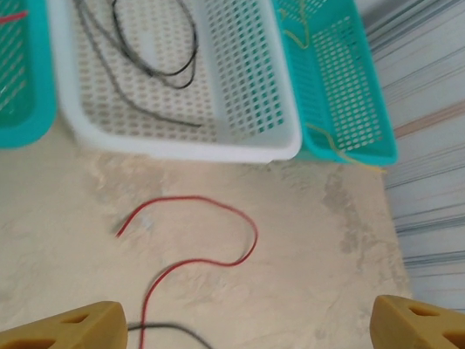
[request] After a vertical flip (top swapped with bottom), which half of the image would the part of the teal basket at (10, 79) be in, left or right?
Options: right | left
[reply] left
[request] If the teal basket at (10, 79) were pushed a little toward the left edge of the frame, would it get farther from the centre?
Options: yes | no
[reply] yes
